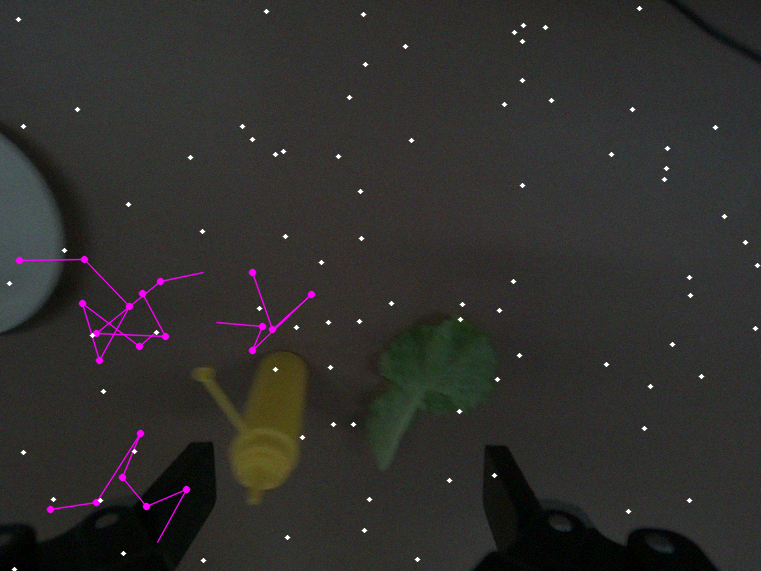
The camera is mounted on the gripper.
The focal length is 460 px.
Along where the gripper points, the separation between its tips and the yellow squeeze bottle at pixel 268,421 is 173 mm.
